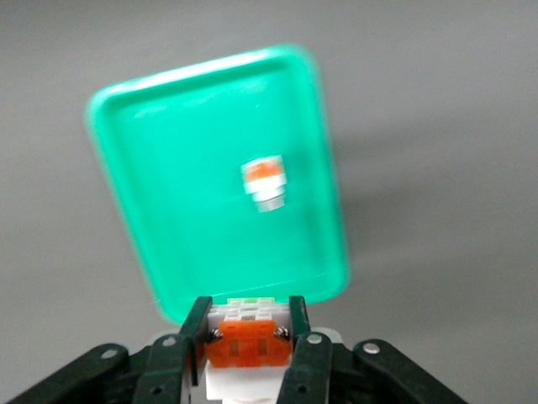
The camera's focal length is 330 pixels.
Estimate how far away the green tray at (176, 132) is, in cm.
42.5
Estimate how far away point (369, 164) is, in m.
0.42
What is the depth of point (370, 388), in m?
0.10
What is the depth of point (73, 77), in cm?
38.8
